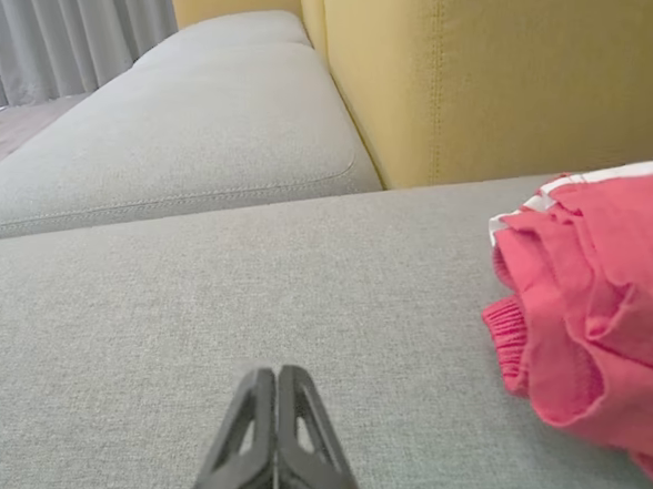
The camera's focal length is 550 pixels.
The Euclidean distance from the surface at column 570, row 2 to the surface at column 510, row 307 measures 39.1 cm.
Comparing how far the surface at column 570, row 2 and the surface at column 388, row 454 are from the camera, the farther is the surface at column 570, row 2.
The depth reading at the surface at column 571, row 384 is 17.0 cm.
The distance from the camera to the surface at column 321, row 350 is 24.7 cm.
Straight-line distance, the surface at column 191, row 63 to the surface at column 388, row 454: 119.5 cm.
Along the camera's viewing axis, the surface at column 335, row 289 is 29.6 cm out.
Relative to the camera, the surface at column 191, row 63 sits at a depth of 124.7 cm.
